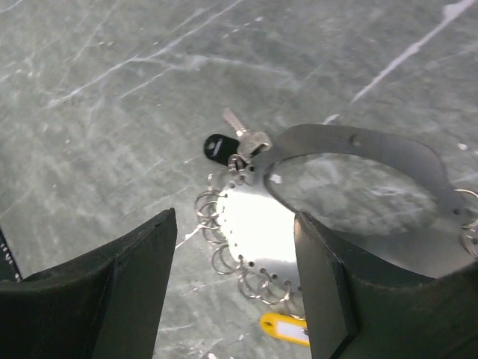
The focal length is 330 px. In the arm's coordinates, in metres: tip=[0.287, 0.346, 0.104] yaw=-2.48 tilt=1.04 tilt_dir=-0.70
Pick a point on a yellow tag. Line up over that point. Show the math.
Yellow tag: at (282, 327)
Going straight down, the gripper lands at: (281, 220)
Gap right in the picture: about 0.000 m
Gap up in the picture: about -0.071 m
Picture right, in the arm's axes = (cos(yaw), sin(yaw)) = (cos(-2.48), sin(-2.48)) = (-0.789, -0.614)
Picture up, in the arm's axes = (-sin(yaw), cos(yaw)) = (0.614, -0.789)
Move = gap right * picture right + gap up * picture up = 0.000 * (-0.789, -0.614) + (-0.071) * (0.614, -0.789) = (-0.044, 0.056) m
Target = tip + move = (0.287, 0.346) + (-0.044, 0.056) = (0.243, 0.402) m
Distance to move = sqrt((-0.044)^2 + 0.056^2) = 0.071 m
Lined up already (within 0.02 m)? 0.071 >= 0.02, so no
